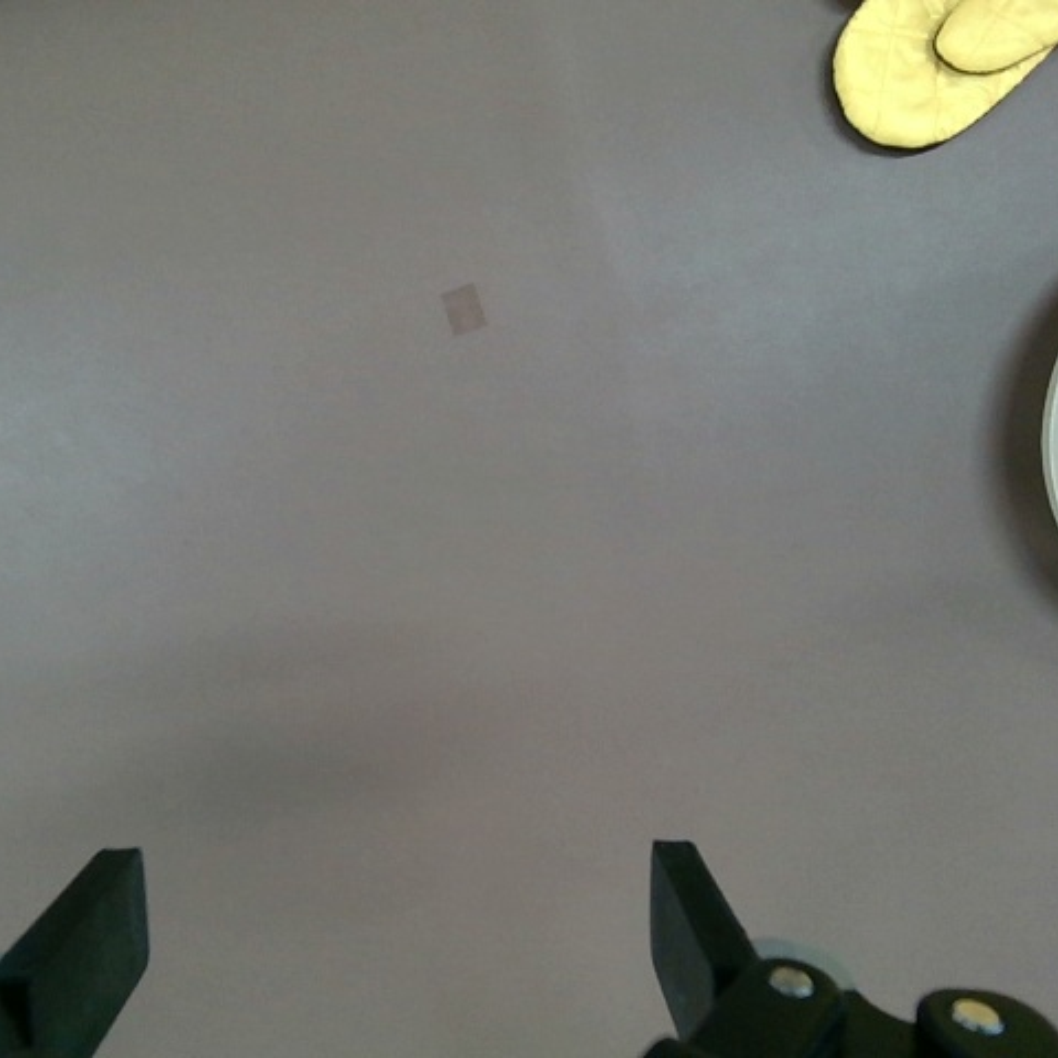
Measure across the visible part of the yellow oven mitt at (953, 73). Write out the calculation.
Real size ≈ 11.4 cm
Endpoints: (834, 73), (1026, 73)
Apparent size = 1026 - 834 = 192 px
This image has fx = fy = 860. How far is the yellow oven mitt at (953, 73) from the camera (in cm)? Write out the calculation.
Distance = focal length × real size / apparent size = 860 × 11.4 / 192 = 51.1 cm
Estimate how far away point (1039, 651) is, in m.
0.572
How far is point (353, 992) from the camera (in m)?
0.630
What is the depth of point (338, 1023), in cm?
63.4
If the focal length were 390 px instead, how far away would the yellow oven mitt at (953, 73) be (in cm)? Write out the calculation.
Distance = focal length × real size / apparent size = 390 × 11.4 / 192 = 23.2 cm
